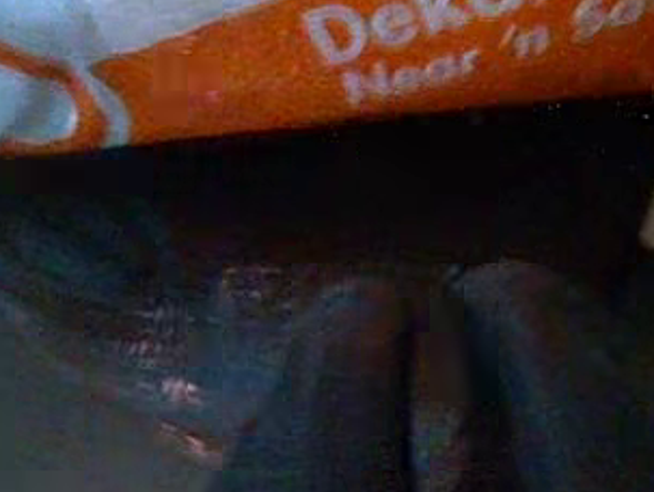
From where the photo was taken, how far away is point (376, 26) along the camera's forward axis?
19.2 cm

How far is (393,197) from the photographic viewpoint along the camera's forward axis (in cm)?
23.0

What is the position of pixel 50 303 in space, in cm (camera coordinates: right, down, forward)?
(-7.1, 1.5, 22.8)

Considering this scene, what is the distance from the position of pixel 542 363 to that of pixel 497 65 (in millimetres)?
145

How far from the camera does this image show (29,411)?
0.21 metres

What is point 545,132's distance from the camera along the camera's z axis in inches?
9.22

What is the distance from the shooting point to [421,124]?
238 millimetres

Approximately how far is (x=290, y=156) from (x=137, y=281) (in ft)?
0.17

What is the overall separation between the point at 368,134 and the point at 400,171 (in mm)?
15

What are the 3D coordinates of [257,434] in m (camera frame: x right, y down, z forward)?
(-0.005, 0.015, 0.070)

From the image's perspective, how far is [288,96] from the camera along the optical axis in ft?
0.69

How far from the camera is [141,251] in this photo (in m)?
0.23

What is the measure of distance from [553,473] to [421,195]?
0.17 metres

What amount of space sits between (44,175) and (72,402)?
2.76 inches

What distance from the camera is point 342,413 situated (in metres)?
0.07

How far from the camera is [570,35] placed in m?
0.20

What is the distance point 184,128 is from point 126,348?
2.26 inches

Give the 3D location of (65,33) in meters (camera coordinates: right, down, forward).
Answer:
(-0.058, -0.048, 0.195)

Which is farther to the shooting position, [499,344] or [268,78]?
[268,78]
